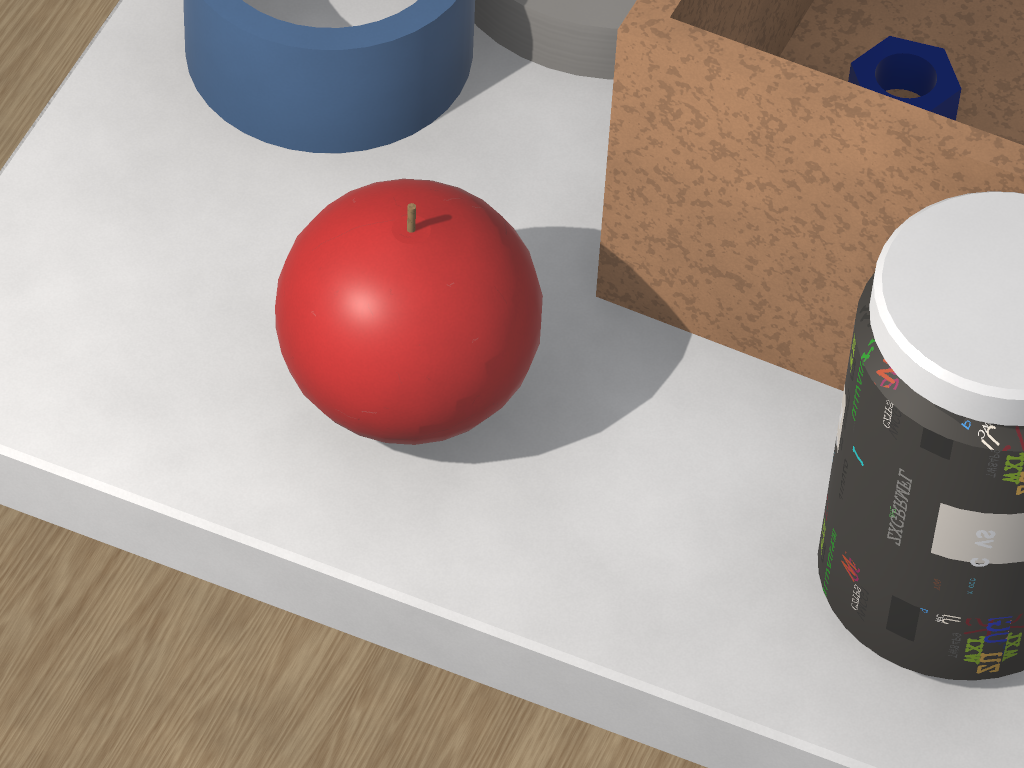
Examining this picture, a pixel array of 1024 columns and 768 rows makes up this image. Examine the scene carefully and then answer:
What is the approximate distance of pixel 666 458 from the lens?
1218 millimetres

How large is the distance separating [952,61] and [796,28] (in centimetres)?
5.3

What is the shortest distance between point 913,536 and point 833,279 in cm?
11.3

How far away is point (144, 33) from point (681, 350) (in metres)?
0.219

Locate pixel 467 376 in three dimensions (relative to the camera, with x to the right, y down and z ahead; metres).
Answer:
(-0.013, -0.002, 1.173)

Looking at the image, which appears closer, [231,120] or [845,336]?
[845,336]

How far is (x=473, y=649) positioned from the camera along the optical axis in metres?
1.185

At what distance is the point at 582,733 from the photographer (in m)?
2.219

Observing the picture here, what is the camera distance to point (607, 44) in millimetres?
1306

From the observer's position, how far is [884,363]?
1092 millimetres

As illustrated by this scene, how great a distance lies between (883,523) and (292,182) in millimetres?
260

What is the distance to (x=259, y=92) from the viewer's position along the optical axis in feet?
4.193

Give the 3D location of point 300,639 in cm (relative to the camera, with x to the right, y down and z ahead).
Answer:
(-12.0, 14.4, 225.3)

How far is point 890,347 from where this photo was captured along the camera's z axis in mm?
1083

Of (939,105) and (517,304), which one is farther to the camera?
(939,105)

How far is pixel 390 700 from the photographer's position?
7.311ft

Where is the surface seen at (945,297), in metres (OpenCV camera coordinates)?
(0.118, -0.024, 1.087)

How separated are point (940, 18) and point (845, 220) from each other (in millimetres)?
180

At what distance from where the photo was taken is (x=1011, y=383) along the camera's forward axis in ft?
3.504

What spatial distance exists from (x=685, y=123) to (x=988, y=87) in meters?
0.175
